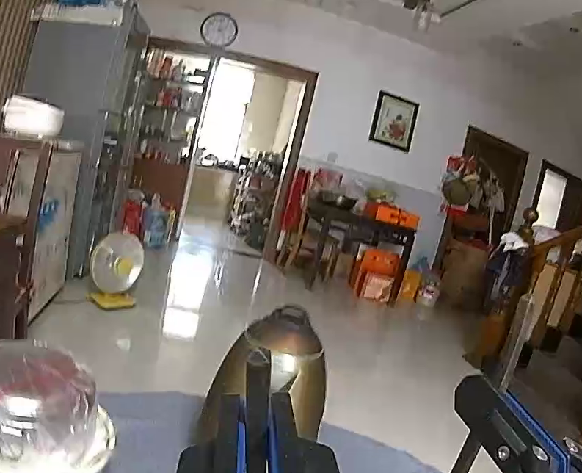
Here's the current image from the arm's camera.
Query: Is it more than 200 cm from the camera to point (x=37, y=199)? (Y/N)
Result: N
